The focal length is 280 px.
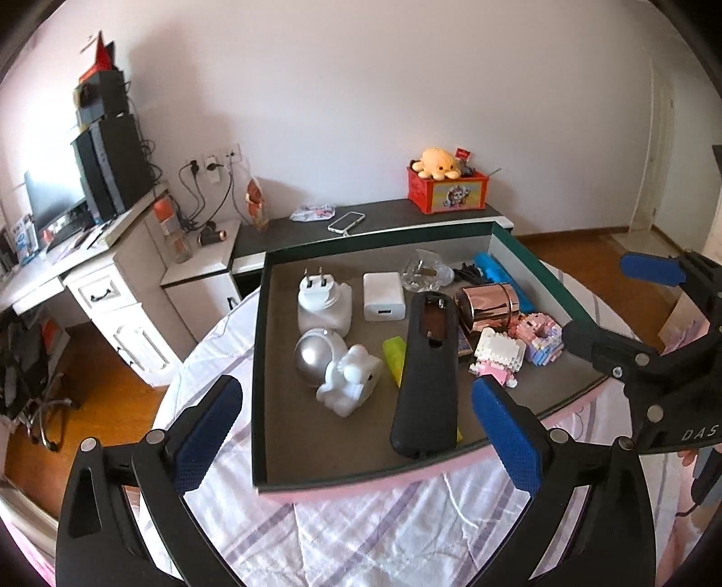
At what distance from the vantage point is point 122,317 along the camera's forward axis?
0.70 metres

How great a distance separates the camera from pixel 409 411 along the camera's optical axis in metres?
0.17

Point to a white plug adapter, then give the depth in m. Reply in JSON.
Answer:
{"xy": [323, 302], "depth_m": 0.229}

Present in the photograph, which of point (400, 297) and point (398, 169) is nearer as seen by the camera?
point (400, 297)

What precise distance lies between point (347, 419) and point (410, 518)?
87 mm

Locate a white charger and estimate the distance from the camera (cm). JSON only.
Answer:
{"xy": [384, 296], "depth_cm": 26.0}

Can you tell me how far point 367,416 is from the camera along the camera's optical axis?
0.627 ft

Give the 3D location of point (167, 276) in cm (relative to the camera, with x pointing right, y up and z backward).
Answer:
(-69.4, 7.8, -87.1)

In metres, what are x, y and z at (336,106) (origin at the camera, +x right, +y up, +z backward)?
(-0.069, 0.761, -0.924)

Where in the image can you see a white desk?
(104, 280)

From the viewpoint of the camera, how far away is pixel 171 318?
0.89m

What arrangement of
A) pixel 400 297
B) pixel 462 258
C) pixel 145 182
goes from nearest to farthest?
pixel 400 297 < pixel 462 258 < pixel 145 182

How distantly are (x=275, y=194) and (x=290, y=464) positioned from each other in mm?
1140

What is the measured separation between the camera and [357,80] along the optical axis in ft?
2.83

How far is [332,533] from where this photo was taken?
0.13 metres

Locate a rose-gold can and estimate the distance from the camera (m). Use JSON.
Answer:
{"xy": [489, 305], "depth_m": 0.225}

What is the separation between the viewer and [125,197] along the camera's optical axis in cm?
67.2

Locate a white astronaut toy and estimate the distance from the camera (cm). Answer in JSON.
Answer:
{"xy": [334, 370], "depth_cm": 18.4}

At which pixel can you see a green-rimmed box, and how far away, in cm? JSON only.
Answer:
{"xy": [259, 361], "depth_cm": 18.8}

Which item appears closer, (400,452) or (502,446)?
(502,446)

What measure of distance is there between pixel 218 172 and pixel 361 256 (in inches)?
38.84

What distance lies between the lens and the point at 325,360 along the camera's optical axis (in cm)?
19.0

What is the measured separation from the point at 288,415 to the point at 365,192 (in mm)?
1161
